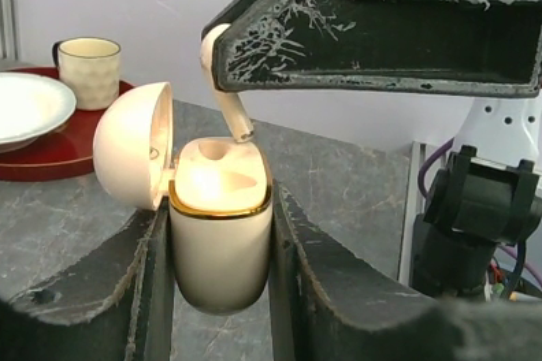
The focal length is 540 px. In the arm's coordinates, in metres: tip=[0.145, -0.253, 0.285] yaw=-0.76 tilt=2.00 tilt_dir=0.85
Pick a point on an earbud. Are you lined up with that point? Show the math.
Earbud: pixel (230, 105)
Spot straight below the gripper: (225, 196)
Error right in the picture ≈ -0.001 m
Error up in the picture ≈ -0.001 m
Picture right, in the arm's axes = (cos(yaw), sin(yaw)) = (cos(-0.76), sin(-0.76)) = (0.725, -0.689)
Picture up, in the arm's axes = (-sin(yaw), cos(yaw)) = (0.689, 0.725)
Move = error right · picture right + error up · picture up = -0.001 · (0.725, -0.689) + (-0.001) · (0.689, 0.725) = (-0.001, 0.000) m
Target = tip + move = (0.145, -0.253) + (-0.001, 0.000) = (0.144, -0.253) m
Distance to move = √((-0.001)² + 0.000²) = 0.001 m
Lined up (within 0.02 m)? 0.001 < 0.02, so yes
